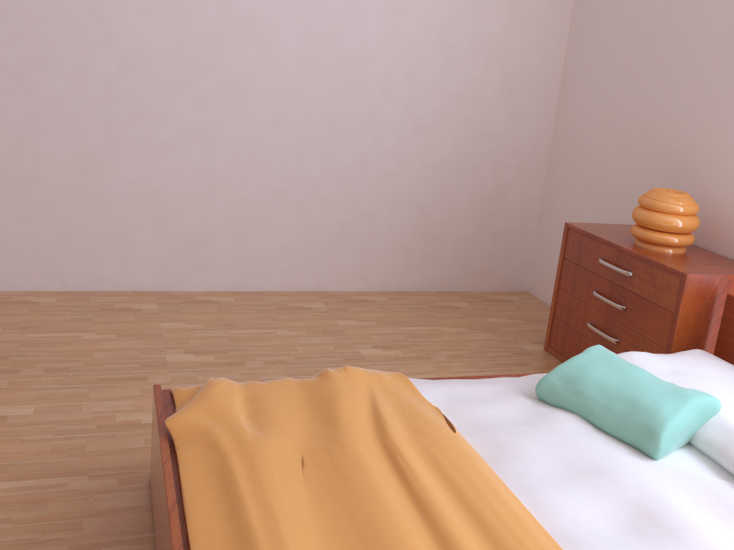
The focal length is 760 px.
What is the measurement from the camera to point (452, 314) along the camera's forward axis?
396 centimetres

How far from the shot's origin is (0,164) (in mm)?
3464

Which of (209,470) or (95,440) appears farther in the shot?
(95,440)

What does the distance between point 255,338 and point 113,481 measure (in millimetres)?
1219

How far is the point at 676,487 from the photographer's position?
185cm

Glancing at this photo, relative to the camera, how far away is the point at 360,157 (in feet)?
13.0

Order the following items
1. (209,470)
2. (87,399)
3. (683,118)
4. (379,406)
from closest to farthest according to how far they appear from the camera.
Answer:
(209,470), (379,406), (87,399), (683,118)

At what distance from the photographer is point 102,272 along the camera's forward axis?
3740mm

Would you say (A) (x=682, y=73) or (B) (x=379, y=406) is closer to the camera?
(B) (x=379, y=406)

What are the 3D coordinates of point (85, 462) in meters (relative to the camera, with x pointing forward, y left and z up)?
(2.29, 0.83, -0.55)

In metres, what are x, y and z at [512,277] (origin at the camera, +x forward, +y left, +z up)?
(4.46, -0.86, -0.02)

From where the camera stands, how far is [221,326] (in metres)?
3.46

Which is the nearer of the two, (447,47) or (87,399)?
(87,399)

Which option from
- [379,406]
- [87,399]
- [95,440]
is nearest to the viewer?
[379,406]

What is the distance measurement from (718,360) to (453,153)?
198 centimetres

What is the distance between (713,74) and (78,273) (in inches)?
118

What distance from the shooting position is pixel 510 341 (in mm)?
3656

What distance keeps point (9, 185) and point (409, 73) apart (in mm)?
1991

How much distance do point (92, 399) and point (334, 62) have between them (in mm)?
2010

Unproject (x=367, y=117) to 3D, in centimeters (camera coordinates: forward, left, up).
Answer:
(391, 0, 81)

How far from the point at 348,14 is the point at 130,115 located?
45.7 inches

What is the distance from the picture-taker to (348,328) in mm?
3605

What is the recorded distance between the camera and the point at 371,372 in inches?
89.5
